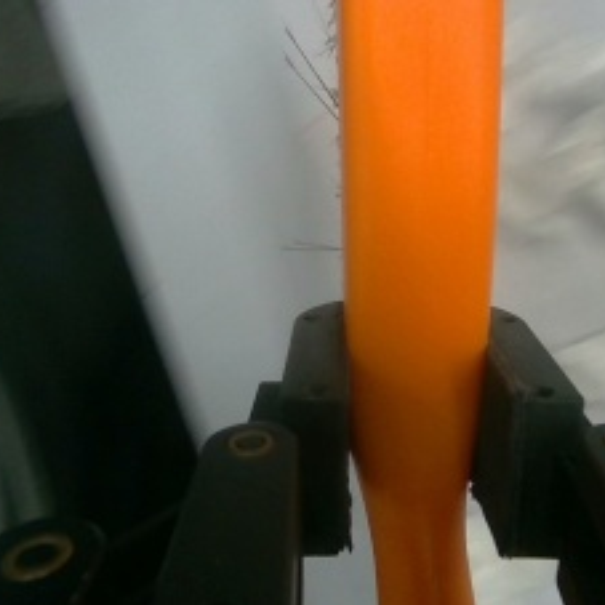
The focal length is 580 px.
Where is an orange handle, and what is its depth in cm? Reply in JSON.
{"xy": [419, 46], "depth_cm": 7.6}
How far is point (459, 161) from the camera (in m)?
0.08
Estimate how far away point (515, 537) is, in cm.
7.9
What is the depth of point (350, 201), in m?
0.09
